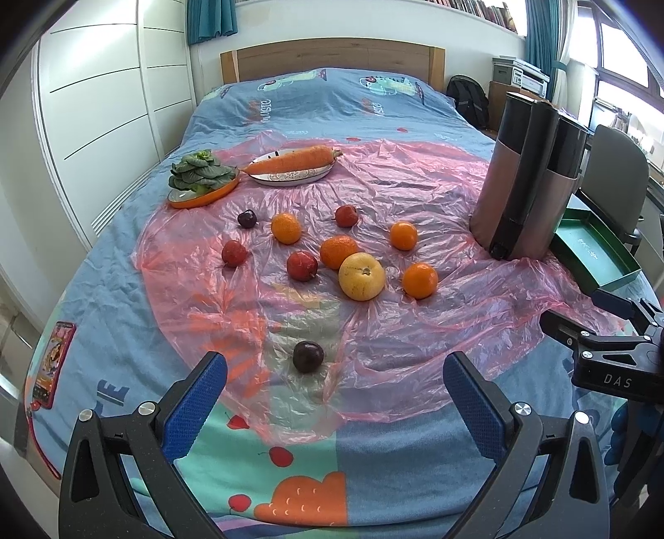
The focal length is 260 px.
Tell me if the bed @ (332, 108) is nearer to the camera than 500 millimetres. Reply YES or NO.
NO
Tell me if pixel (289, 385) is nearer to the camera than 100 millimetres. Reply YES or NO.
NO
Tell me if pixel (210, 343) is nearer to the camera than 500 millimetres. Reply YES or NO.
YES
Tell me if pixel (308, 379) is nearer to the camera than 100 millimetres. Reply YES or NO.
NO
Tell me if pixel (224, 462) is nearer to the camera than 99 millimetres. Reply YES or NO.
NO
Tell me if pixel (431, 88) is nearer to the camera than 2000 millimetres. Reply YES or NO.
YES
Estimate depth: pixel (325, 336).
244 millimetres
Give the depth of pixel (227, 321) relative to the camera.
252 millimetres
